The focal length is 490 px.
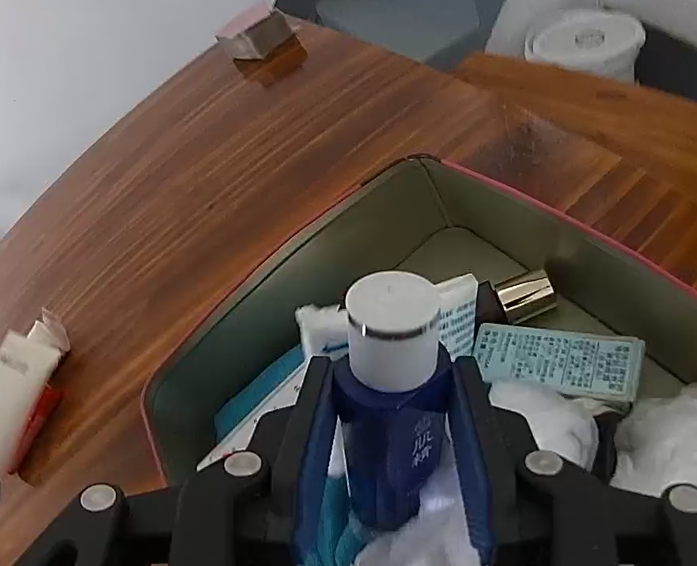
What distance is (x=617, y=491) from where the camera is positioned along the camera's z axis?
6.9cm

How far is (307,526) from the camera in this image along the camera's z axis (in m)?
0.077

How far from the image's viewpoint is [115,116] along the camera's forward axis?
170.3 cm

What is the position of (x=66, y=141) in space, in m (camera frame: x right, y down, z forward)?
(-1.156, -0.545, 1.682)

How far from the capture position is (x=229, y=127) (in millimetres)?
471

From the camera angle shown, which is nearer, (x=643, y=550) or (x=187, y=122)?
(x=643, y=550)

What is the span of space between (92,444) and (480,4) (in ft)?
4.011

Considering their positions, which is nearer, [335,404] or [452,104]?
[335,404]

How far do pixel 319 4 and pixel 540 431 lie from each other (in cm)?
198.8

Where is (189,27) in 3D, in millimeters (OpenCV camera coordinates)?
(-626, -953, 1603)

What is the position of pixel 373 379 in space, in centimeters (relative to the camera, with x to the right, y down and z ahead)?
(0.5, 2.2, 10.7)

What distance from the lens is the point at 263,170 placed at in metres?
0.385

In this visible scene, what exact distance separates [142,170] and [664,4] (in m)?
1.225

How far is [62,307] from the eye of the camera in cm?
43.2

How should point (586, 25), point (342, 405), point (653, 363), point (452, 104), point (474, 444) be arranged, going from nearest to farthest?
1. point (474, 444)
2. point (342, 405)
3. point (653, 363)
4. point (452, 104)
5. point (586, 25)

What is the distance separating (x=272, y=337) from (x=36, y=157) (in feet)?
6.459

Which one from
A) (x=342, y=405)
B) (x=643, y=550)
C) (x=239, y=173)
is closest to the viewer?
(x=643, y=550)

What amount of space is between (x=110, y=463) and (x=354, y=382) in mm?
249

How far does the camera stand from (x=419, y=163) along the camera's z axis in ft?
0.718

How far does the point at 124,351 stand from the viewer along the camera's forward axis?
0.337 metres

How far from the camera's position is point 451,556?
0.374 feet

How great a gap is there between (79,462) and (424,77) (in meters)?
0.391

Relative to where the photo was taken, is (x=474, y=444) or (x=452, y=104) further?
(x=452, y=104)
